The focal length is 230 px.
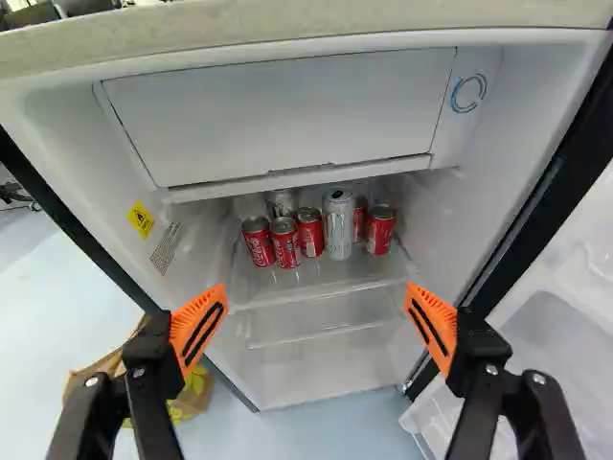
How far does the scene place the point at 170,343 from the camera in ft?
0.377

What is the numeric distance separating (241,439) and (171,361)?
67.1 centimetres

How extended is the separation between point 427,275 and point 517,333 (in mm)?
207

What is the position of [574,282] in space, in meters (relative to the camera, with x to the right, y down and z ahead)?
(0.197, 0.032, 0.169)

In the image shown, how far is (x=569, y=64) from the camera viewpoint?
16.6 centimetres

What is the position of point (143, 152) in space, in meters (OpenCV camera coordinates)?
(-0.177, -0.089, 0.229)

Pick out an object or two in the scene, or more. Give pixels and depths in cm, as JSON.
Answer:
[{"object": "tall silver can", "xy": [340, 227], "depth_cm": 43.7}, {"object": "shelf", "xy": [330, 290], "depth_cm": 46.0}]

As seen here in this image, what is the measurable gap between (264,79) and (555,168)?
0.275 m

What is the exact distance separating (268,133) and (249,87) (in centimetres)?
4.4

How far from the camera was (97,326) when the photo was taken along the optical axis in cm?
87.4

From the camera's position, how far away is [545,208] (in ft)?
0.701

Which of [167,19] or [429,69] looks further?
[429,69]

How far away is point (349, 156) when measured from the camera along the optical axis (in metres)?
0.276

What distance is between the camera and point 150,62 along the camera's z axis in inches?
5.08

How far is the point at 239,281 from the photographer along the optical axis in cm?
49.9

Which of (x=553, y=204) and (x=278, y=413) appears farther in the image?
(x=278, y=413)

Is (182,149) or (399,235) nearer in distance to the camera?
(182,149)

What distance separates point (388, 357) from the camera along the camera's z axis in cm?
68.5
